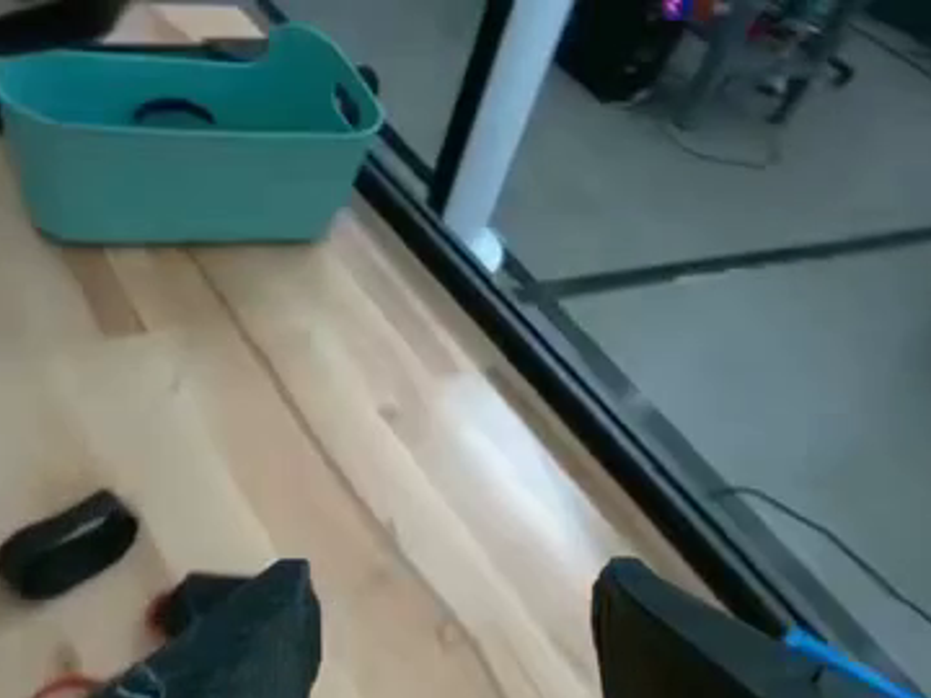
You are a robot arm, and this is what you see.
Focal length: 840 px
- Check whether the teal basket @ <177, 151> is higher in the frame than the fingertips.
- yes
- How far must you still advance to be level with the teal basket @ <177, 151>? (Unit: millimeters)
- ~350 mm
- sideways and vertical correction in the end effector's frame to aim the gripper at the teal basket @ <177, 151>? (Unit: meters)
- left: 0.117 m, then up: 0.053 m
